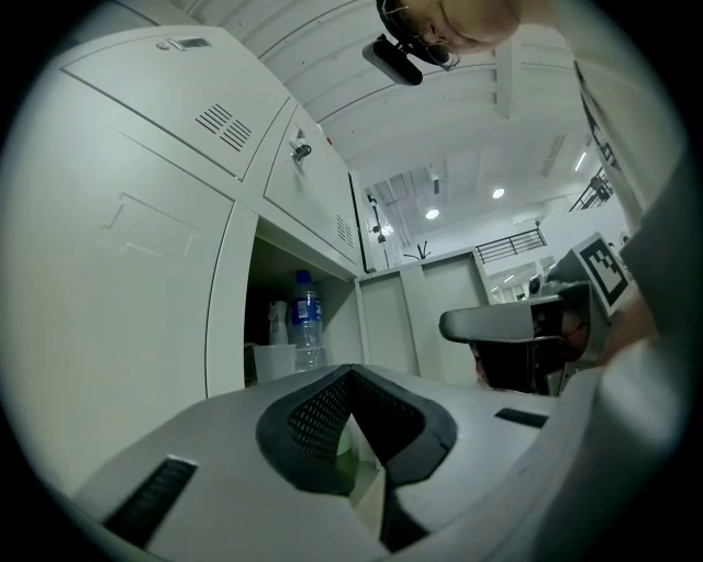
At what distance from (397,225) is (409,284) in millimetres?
5331

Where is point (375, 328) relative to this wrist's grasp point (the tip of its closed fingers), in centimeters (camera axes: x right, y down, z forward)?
(3.8, 4.2, 22.1)

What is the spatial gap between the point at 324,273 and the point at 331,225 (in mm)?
122

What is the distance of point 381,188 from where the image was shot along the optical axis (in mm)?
3816

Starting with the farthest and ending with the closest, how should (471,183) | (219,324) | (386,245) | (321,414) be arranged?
(471,183) → (386,245) → (219,324) → (321,414)

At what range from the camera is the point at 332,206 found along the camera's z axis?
33.9 cm

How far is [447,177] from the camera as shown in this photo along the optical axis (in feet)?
11.459

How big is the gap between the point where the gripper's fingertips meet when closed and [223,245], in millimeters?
145

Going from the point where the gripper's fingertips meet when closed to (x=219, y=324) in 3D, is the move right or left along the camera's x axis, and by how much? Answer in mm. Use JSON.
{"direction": "left", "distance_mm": 107}

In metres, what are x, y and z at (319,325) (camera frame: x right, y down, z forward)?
(-0.067, 0.087, 0.324)

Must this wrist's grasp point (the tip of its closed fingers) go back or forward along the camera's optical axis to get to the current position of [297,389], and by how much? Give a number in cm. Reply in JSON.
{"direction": "back", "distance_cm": 3.6}

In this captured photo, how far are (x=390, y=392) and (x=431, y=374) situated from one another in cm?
24.7

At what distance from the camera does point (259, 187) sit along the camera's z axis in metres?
0.166

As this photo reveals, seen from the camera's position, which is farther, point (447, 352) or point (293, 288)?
point (293, 288)

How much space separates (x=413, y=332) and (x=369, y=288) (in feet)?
0.424

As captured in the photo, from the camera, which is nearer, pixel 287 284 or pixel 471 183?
pixel 287 284

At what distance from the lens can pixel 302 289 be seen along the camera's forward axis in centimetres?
33.3

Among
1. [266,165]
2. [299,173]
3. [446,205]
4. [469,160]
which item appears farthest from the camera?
[446,205]

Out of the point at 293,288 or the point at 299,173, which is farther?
the point at 293,288

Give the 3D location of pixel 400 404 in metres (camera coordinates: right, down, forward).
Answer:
(0.022, 0.056, 0.064)

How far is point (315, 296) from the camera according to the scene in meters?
0.336

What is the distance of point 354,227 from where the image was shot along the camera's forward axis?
17.11 inches

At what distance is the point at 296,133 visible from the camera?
0.265m

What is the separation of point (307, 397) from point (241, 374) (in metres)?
0.078

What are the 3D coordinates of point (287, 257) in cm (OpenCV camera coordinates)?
(-12.2, -4.7, 29.7)

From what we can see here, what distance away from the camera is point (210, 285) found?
0.102 meters

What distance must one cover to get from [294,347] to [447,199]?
215.11 inches
